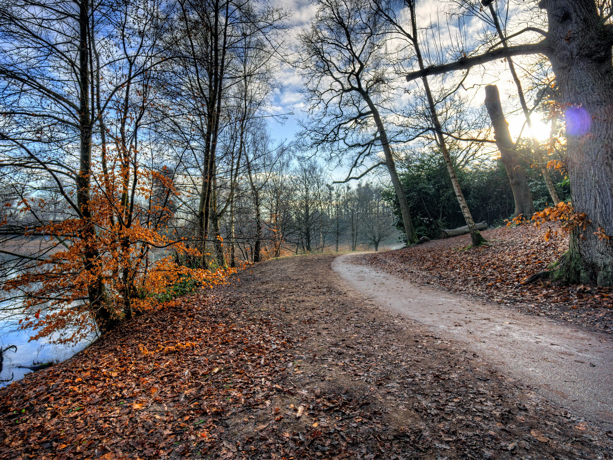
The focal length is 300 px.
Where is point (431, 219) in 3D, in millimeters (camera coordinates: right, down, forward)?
(7616, -662, 18854)

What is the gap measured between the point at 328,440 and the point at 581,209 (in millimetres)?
6557

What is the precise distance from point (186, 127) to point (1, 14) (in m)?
4.29

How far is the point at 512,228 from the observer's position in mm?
13211

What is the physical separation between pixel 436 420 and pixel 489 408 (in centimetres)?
52

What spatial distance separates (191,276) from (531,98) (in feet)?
40.6

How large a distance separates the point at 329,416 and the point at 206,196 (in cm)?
755

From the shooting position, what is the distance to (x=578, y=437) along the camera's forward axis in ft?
7.95

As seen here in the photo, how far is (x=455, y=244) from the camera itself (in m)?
13.0

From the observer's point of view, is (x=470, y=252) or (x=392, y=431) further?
(x=470, y=252)

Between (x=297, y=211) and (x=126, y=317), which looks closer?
(x=126, y=317)

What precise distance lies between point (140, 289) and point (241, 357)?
3.78 meters

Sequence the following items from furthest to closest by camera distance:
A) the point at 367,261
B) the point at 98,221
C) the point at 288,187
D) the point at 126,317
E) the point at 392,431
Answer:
the point at 288,187 > the point at 367,261 > the point at 126,317 > the point at 98,221 > the point at 392,431

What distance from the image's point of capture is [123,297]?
6432 mm

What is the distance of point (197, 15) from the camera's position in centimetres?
904

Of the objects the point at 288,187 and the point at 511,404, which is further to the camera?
the point at 288,187

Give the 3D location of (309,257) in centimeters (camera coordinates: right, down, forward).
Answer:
(7, 161, 1743)

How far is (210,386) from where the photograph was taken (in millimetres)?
3821

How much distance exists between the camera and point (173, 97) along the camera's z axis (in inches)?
301

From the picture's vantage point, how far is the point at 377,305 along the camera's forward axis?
260 inches

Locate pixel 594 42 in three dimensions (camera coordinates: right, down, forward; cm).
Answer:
(538, -352, 588)

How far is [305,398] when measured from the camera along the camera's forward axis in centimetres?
329

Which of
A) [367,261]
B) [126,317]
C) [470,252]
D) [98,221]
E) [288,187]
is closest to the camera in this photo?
[98,221]
